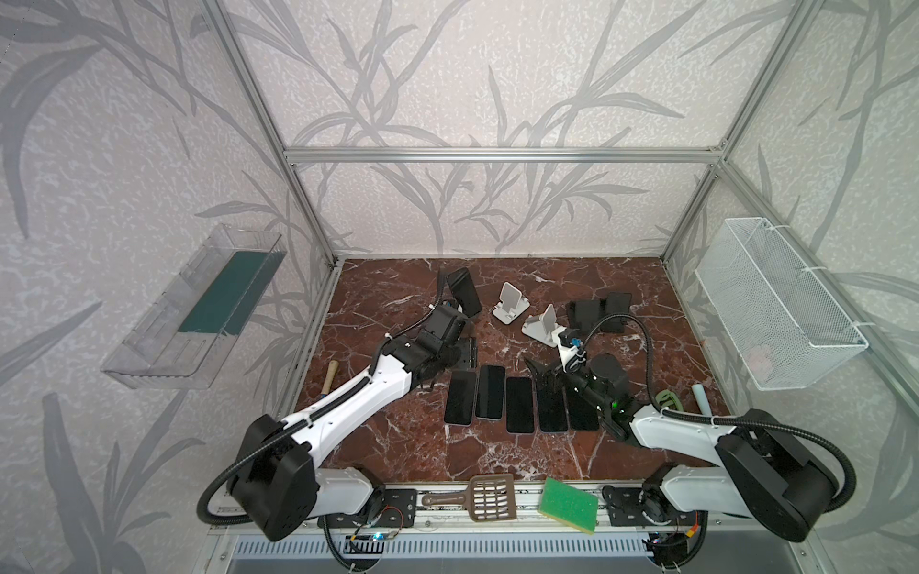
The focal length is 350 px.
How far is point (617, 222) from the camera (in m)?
1.193
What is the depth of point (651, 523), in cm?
73.5
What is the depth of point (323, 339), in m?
1.036
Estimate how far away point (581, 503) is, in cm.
74.7
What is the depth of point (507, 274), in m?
1.201
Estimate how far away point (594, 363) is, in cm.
67.9
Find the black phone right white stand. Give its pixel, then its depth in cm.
(581, 409), 73.3 cm
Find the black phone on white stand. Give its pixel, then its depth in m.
(493, 373), 0.970 m
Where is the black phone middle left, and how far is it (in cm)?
(460, 392), 95.4 cm
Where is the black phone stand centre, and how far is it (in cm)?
(583, 314), 100.5 cm
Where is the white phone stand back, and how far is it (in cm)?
(512, 303), 103.6 cm
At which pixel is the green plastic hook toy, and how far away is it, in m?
(666, 399), 0.910 m
